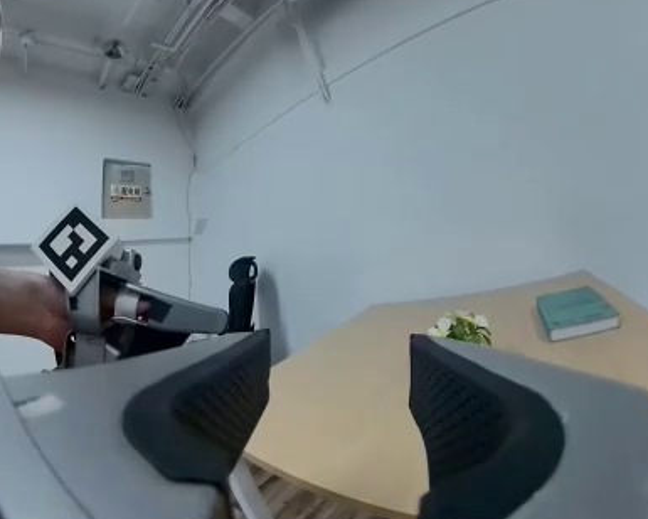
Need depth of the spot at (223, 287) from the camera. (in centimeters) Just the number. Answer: 221.0
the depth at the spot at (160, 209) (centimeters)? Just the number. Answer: 208.6
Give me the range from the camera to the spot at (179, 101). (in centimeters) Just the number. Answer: 215.0
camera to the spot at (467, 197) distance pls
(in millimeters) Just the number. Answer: 1006
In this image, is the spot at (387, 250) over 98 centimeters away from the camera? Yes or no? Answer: Yes.
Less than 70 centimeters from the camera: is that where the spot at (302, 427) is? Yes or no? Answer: Yes.
